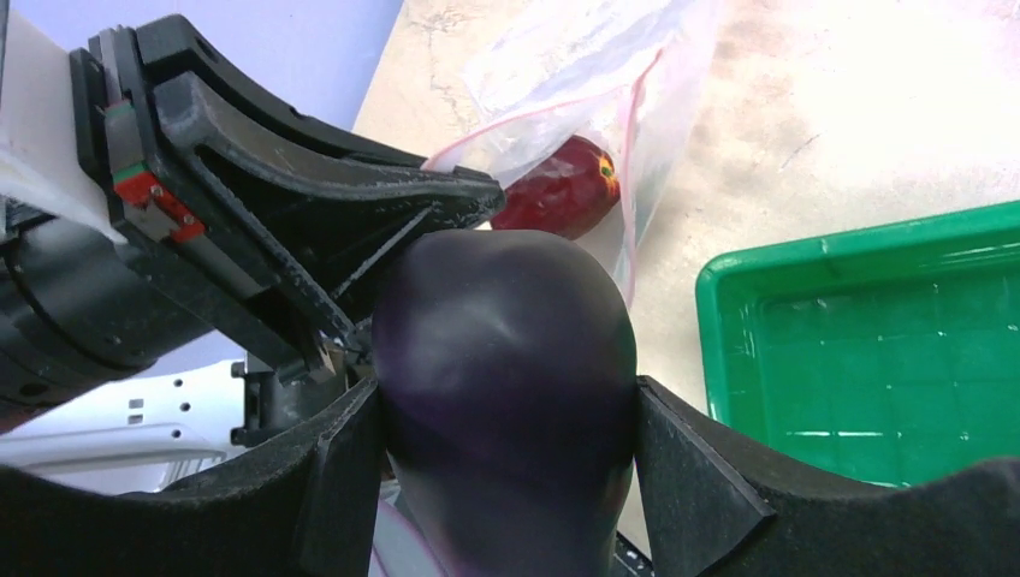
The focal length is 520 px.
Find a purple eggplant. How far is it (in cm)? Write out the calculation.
Location: (504, 348)
Edge pixels: (384, 403), (635, 403)
Size in pixels = 635 - 384 = 251 px
True size: about 6.0 cm
Depth = focal length * true size / size in pixels = 520 * 6.0 / 251 = 12.4 cm
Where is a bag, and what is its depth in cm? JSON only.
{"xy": [586, 81], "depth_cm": 40.0}
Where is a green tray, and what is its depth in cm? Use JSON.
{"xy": [859, 321], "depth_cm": 28.5}
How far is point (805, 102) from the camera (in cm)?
31.6
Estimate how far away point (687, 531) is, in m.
0.092
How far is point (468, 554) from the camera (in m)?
0.127
